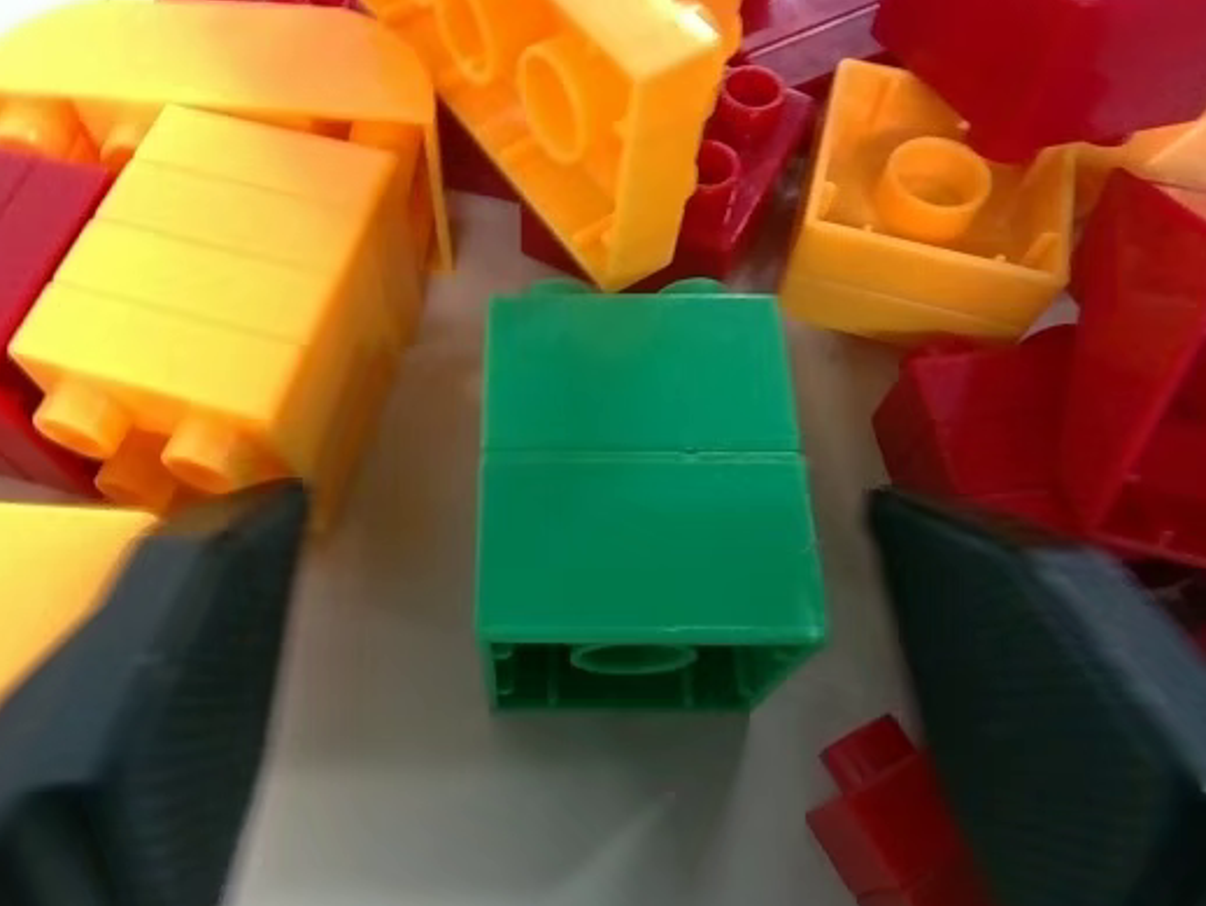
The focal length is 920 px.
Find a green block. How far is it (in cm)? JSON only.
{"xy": [648, 578], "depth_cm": 8.6}
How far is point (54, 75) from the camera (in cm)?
11.4
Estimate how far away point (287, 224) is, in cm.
10.2
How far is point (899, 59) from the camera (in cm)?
12.1
